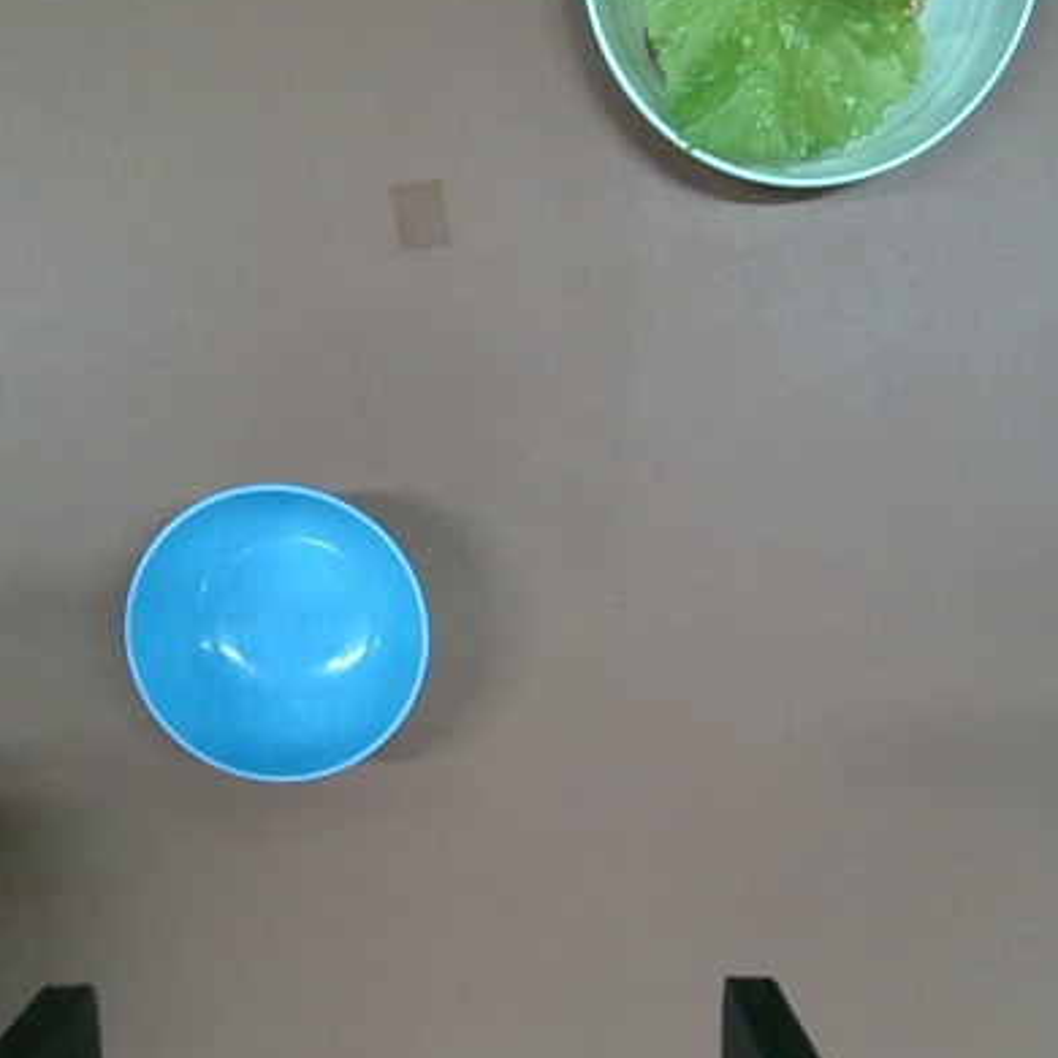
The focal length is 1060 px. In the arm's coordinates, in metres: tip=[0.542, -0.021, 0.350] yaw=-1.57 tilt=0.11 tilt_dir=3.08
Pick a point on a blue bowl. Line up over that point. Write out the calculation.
Blue bowl: at (278, 606)
Spot straight below the gripper: (466, 588)
Offset right in the image: about -0.092 m
Offset up in the image: about -0.007 m
Image right, in the arm's axes = (cos(yaw), sin(yaw)) = (cos(-1.57), sin(-1.57)) = (0.001, -1.000)
Image up, in the arm's axes = (-sin(yaw), cos(yaw)) = (1.000, 0.001)
Move = offset right * image right + offset up * image up = -0.092 * (0.001, -1.000) + (-0.007) * (1.000, 0.001) = (-0.007, 0.092) m
Goal = tip + move = (0.542, -0.021) + (-0.007, 0.092) = (0.535, 0.071) m
Distance to move = sqrt((-0.007)^2 + 0.092^2) = 0.092 m
Already lined up (within 0.02 m)? 0.092 >= 0.02, so no
